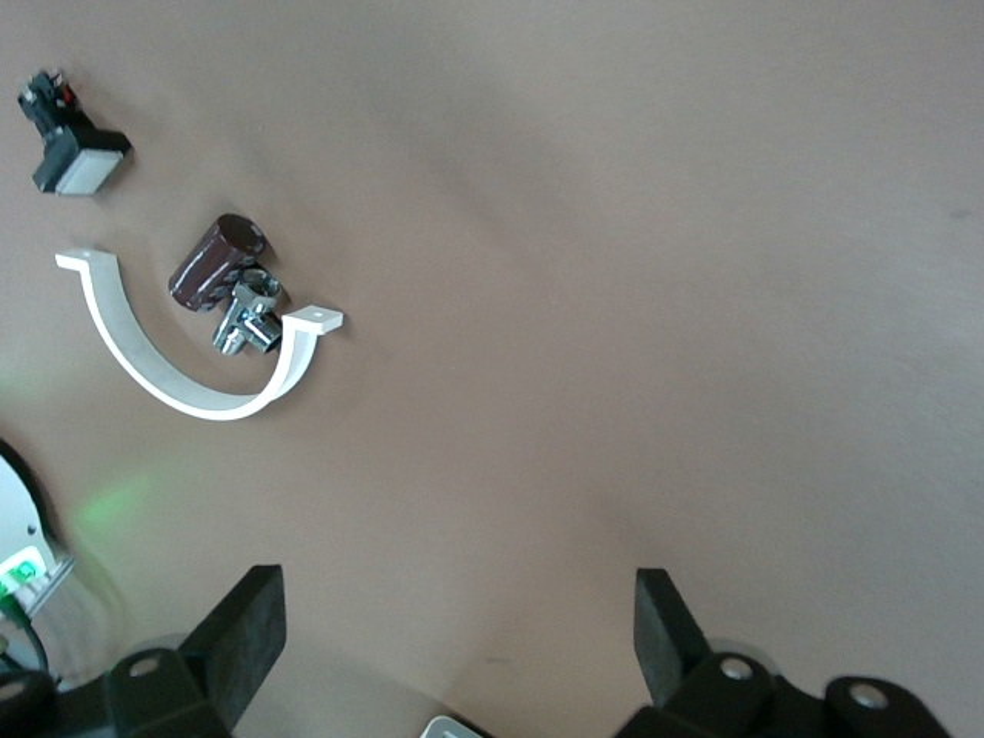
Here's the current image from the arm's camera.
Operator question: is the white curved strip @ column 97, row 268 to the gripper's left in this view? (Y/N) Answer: Y
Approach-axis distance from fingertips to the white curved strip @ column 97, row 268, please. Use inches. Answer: approx. 8.8 in
